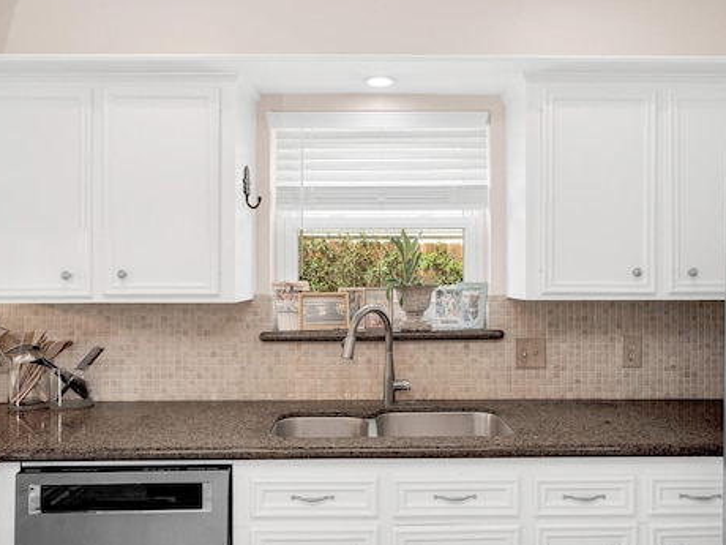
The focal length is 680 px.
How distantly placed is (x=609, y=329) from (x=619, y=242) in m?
0.47

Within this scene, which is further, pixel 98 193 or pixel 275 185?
pixel 275 185

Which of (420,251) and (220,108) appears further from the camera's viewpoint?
(420,251)

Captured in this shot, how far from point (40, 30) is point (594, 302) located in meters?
2.23

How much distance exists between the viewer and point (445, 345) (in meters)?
2.64

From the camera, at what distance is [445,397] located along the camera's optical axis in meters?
2.64

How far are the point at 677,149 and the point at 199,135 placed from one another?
1.62m

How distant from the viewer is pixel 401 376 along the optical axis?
2644mm

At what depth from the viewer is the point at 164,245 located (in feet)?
7.66

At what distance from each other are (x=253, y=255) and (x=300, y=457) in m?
0.97

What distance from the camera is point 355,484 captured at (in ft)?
6.55

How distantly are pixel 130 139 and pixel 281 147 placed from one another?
2.11 ft

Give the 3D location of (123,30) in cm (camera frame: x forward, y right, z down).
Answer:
(234, -81, -82)

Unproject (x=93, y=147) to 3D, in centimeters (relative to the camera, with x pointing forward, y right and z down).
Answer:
(233, -91, -42)

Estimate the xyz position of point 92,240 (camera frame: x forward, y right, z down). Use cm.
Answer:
(233, -91, -11)

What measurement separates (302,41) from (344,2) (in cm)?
20

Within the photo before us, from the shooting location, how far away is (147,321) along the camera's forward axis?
2654mm

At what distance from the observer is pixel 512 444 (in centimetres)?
200

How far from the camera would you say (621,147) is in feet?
7.52

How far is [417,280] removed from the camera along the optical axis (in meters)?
2.76
